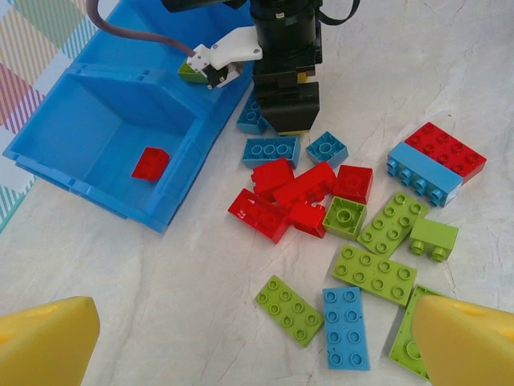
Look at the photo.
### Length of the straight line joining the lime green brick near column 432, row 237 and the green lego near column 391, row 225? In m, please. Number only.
0.041

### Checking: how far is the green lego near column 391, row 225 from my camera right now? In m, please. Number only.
0.289

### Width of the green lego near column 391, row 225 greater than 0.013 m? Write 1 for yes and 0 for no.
1

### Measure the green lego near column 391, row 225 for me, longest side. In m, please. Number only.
0.063

